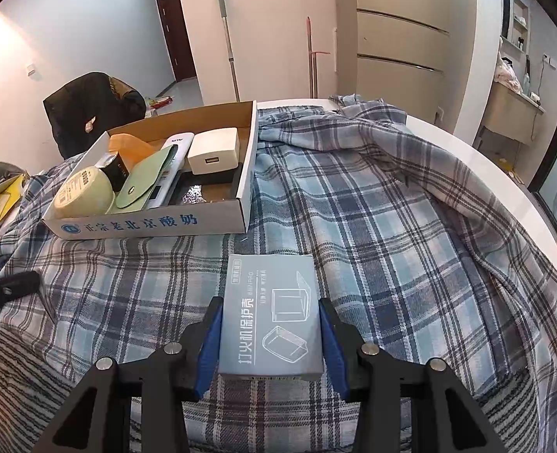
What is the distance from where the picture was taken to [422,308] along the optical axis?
0.460 ft

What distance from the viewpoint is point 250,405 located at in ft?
0.356

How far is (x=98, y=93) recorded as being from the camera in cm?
92.7

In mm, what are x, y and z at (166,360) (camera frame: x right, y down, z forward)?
(-38, 44, 65)

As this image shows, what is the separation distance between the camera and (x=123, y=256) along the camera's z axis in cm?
18.5

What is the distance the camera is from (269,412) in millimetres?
105

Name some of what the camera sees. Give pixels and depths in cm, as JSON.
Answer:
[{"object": "grey-blue carton", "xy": [269, 312], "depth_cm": 10.6}]

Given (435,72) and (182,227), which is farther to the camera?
(435,72)

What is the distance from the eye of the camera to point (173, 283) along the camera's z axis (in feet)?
0.542

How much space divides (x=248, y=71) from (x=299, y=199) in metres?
1.529

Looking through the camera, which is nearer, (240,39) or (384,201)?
(384,201)

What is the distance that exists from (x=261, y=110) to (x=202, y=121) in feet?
0.360

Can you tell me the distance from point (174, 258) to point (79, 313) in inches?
4.30

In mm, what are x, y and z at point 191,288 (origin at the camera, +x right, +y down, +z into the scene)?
(-63, 45, 162)

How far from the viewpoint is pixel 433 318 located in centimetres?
13.4

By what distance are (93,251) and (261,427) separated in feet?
0.713

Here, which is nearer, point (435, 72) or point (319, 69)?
point (435, 72)

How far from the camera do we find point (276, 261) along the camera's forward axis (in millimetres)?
124
